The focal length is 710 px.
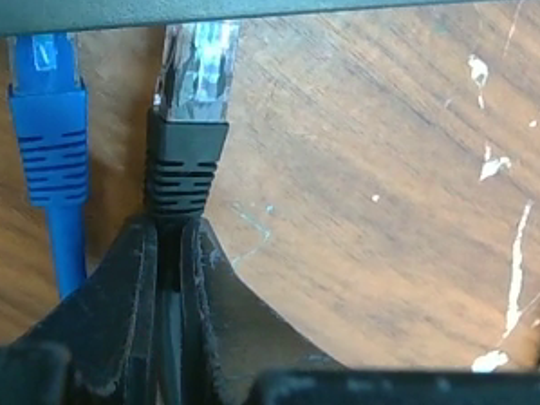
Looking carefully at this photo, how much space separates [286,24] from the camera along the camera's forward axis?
0.469ft

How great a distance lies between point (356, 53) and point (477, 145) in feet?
0.132

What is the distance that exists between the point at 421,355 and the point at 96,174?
10.0 cm

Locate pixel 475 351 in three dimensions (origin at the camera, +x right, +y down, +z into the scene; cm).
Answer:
(5.3, 3.9, 19.9)

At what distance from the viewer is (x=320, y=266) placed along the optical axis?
17.0 centimetres

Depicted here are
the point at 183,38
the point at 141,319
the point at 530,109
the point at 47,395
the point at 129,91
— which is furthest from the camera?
the point at 530,109

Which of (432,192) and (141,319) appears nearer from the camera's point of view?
(141,319)

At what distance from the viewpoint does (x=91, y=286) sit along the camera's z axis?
0.333 feet

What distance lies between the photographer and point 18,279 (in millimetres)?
145

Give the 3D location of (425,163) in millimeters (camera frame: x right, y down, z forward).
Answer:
(35, -9, 168)

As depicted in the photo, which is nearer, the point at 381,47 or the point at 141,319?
the point at 141,319

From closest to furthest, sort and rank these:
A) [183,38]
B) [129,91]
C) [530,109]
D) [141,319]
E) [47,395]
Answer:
[47,395] < [141,319] < [183,38] < [129,91] < [530,109]

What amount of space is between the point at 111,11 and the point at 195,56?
21 millimetres

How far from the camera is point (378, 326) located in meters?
0.184

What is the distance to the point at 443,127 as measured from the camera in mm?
166

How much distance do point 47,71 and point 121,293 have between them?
0.129 ft

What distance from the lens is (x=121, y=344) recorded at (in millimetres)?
81

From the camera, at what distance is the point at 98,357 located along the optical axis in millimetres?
76

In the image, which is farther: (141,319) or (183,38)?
(183,38)

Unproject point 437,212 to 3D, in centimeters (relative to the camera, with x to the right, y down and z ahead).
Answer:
(3.9, 0.2, 17.5)

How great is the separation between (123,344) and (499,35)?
0.117 meters

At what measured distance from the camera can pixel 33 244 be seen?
0.143m
